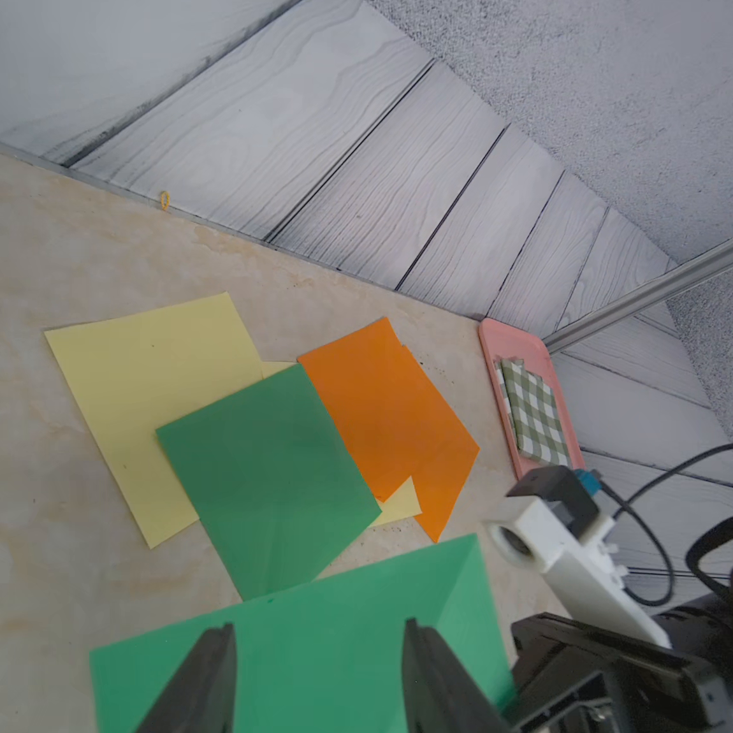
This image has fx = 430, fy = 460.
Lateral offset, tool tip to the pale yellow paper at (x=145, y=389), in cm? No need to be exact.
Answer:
left 15 cm
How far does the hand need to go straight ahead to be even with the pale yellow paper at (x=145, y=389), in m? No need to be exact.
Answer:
roughly 0.29 m
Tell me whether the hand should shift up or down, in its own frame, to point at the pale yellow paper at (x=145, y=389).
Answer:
down
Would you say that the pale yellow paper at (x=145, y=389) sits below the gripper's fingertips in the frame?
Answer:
no
